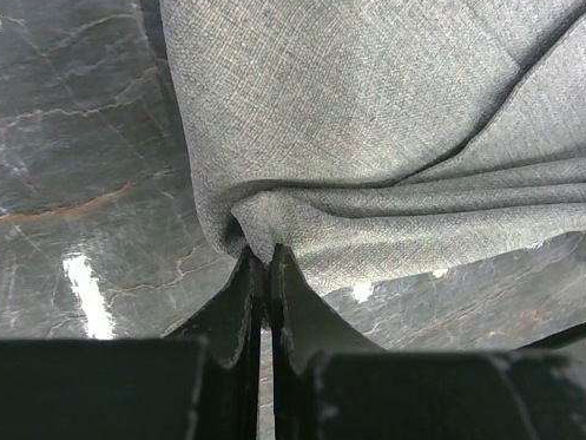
the cloth located at x=410, y=91 axial distance ahead of gripper (inches)	1.5
the cloth located at x=410, y=91 L/R of the gripper	right
